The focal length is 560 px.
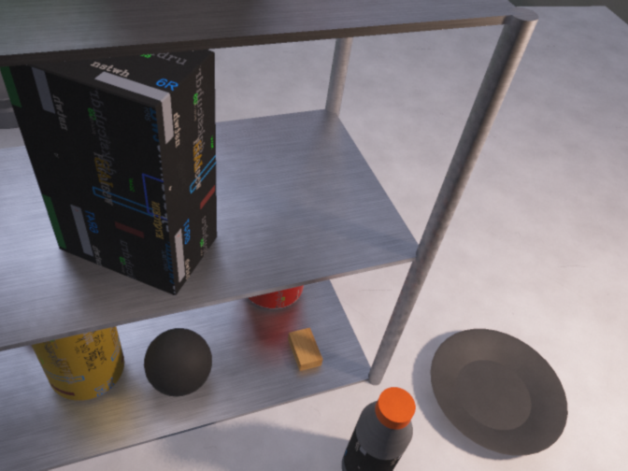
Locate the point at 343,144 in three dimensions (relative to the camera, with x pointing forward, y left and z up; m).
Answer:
(0.542, -0.028, 0.088)

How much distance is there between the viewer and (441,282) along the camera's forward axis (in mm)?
713

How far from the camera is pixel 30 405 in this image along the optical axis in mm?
537

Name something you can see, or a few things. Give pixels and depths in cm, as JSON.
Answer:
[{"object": "block", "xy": [305, 349], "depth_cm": 60.2}, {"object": "bottle", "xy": [381, 433], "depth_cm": 45.1}, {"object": "plate", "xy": [499, 392], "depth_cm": 61.3}, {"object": "ball", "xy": [178, 362], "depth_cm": 51.9}]

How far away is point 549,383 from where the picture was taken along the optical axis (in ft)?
2.017

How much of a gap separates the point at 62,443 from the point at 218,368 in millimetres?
162

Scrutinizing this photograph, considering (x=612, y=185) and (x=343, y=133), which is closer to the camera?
(x=343, y=133)

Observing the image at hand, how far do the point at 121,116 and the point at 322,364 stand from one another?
39.0 centimetres

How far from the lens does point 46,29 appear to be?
0.242 meters

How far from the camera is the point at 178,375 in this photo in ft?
1.704

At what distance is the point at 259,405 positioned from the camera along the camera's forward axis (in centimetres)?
56.7

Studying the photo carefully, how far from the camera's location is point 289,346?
0.617 meters

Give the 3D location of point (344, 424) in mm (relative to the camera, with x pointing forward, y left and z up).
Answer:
(569, -31, -193)

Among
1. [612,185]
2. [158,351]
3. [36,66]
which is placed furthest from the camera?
[612,185]

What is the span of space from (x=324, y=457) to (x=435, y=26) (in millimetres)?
415

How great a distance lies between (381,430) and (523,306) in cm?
33.3

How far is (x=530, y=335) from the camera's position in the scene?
0.673m

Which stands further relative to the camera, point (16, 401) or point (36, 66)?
point (16, 401)
